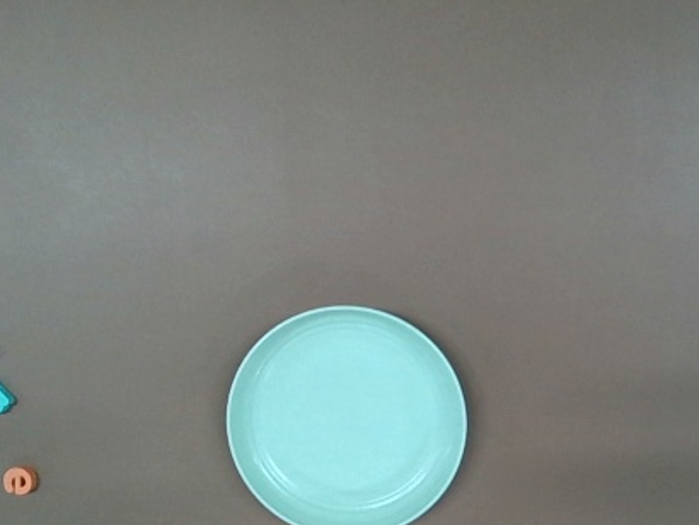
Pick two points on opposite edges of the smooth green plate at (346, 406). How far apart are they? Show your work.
Real size ≈ 19.8 cm
Opposite edges: (227, 422), (466, 422)
Size in pixels = 466 − 227 = 239 px
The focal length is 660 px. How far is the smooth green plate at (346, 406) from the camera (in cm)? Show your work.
Distance = focal length × real size ÷ size in pixels = 660 × 19.8 ÷ 239 = 54.7 cm
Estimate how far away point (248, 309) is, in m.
0.556
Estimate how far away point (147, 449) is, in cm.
58.0
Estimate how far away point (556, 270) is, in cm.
54.3
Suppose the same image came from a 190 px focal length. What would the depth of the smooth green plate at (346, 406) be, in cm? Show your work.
Distance = focal length × real size ÷ size in pixels = 190 × 19.8 ÷ 239 = 15.7 cm
